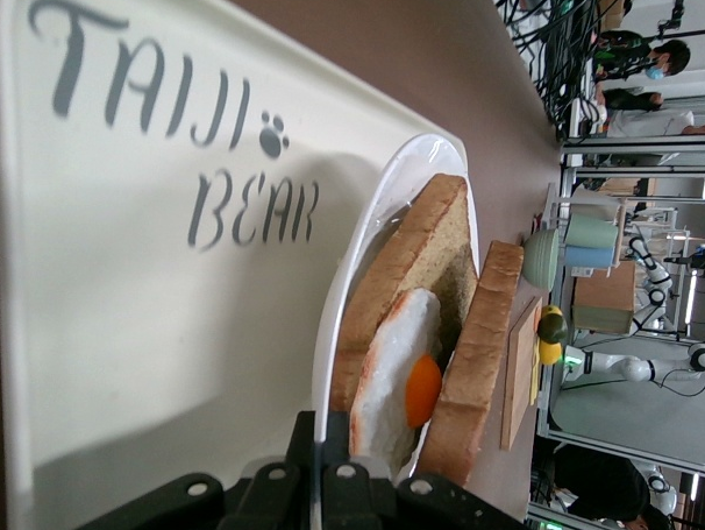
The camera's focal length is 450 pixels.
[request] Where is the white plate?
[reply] The white plate is on the cream tray with lettering.
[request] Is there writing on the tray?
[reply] Yes, there is.
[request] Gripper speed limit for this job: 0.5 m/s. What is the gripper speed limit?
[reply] The gripper speed limit is 0.5 m/s.
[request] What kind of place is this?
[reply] An indoor robotics lab or workshop.
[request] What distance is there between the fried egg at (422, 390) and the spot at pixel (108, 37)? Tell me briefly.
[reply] Around 169 mm, point to point.
